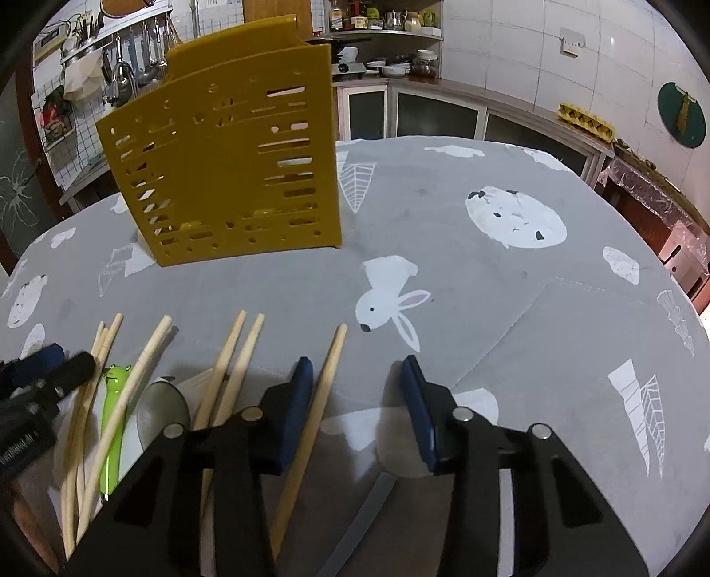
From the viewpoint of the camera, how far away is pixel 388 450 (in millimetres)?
100

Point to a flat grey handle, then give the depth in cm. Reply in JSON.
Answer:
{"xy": [360, 524], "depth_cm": 7.8}

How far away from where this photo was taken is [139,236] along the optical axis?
0.668ft

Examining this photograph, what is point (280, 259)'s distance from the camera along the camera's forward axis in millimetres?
176

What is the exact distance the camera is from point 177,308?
150mm

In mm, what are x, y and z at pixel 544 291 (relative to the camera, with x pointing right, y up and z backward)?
(126, 0, -152)

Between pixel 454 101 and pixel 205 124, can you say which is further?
pixel 454 101

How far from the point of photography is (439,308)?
5.75 inches

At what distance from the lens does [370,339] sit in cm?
13.5

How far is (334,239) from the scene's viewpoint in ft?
0.59

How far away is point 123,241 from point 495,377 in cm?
33.2

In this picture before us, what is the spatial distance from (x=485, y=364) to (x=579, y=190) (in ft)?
1.10

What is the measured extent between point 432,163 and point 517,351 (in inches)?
8.58

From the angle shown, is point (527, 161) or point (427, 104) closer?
point (527, 161)

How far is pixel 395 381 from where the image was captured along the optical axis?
0.396 ft

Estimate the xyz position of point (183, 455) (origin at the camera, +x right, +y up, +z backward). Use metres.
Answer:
(-0.047, -0.045, -0.053)

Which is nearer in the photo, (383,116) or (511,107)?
(511,107)

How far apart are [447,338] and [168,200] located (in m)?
0.19

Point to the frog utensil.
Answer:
(115,386)
